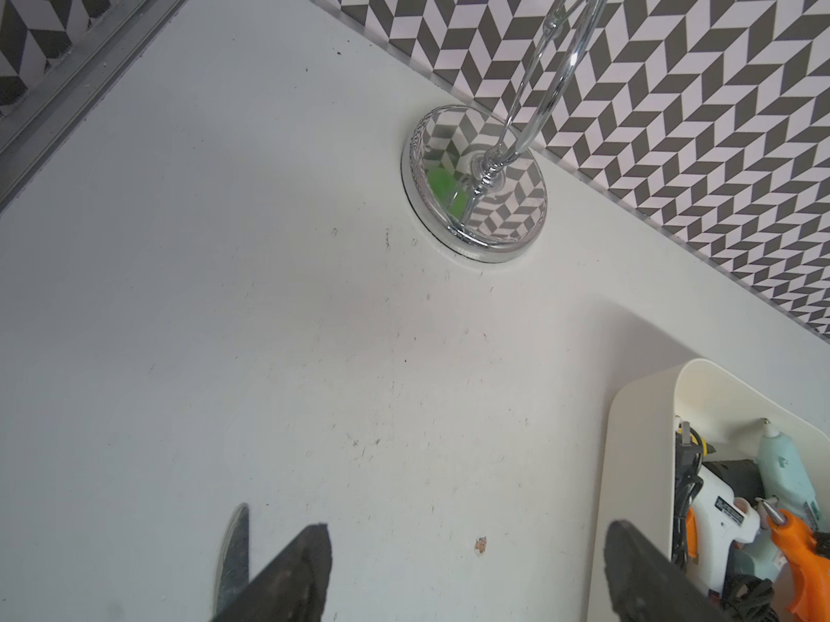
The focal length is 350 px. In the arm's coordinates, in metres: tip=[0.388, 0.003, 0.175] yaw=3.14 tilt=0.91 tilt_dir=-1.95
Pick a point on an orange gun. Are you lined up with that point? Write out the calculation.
Orange gun: pixel (824, 579)
Spot straight below the gripper: (337, 485)
Error right in the image ≈ 0.380 m
Error up in the image ≈ -0.072 m
Image right, in the arm's axes = (cos(yaw), sin(yaw)) = (cos(3.14), sin(3.14)) = (-1.000, 0.002)
Image up, in the arm's axes = (-sin(yaw), cos(yaw)) = (-0.002, -1.000)
Move = error right × image right + error up × image up = 0.380 × (-1.000, 0.002) + (-0.072) × (-0.002, -1.000) = (-0.380, 0.073) m
Goal = tip + move = (0.388, 0.003) + (-0.380, 0.073) = (0.008, 0.076) m
Length of the move = √((-0.380)² + 0.073²) = 0.387 m
Lined up (within 0.02 m)? 0.387 ≥ 0.02, so no
